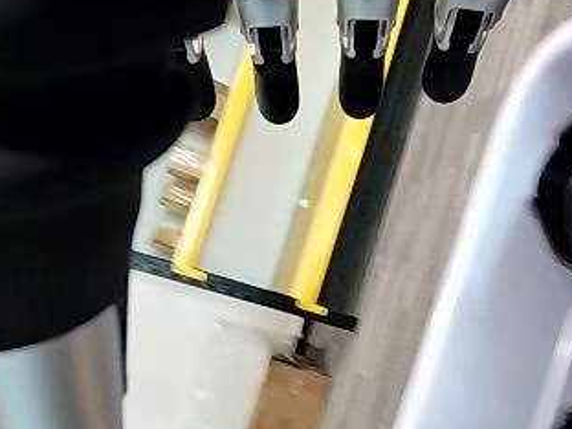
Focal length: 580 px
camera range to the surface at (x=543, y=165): 269 millimeters.
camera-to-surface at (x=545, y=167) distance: 269 millimeters.
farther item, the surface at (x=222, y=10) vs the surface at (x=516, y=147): The surface at (x=516, y=147).
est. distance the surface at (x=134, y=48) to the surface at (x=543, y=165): 256 millimeters.
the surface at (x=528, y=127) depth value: 266 millimeters.
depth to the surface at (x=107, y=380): 72 millimeters.
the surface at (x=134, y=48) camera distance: 53 millimeters.
